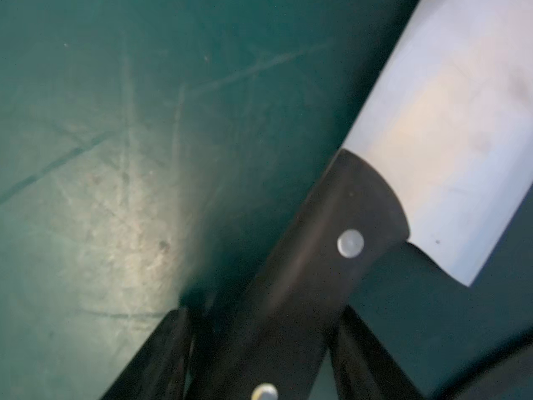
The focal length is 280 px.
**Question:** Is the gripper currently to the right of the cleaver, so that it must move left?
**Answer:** No.

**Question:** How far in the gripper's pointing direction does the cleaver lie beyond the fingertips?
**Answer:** About 1.4 cm, forward only.

